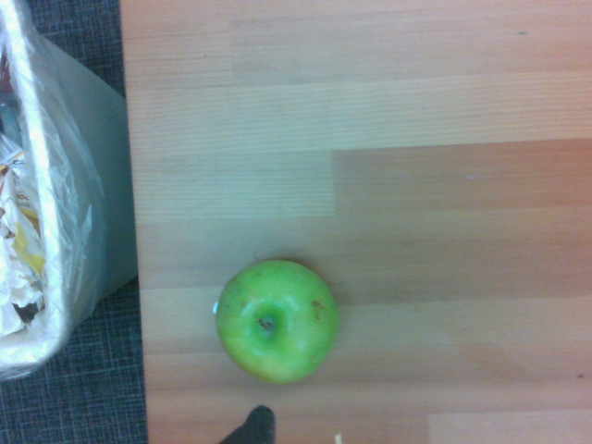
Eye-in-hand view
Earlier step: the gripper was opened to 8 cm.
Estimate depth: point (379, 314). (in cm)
36.3 cm
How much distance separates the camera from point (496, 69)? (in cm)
36.5 cm
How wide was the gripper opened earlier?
8 cm
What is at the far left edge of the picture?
A lined trash bin
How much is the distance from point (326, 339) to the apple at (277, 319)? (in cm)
3.0 cm
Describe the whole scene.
A green apple rests on a light wooden surface made of joined strips. To the left, a pale bin with a clear plastic liner holds crumpled wrappers and stands on a dark grey-blue floor. A dark tip pokes in at the bottom edge, probably part of the gripper.
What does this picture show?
A green apple sits on a wooden table next to a trash bin with a plastic liner.
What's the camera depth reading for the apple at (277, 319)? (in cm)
30.4 cm
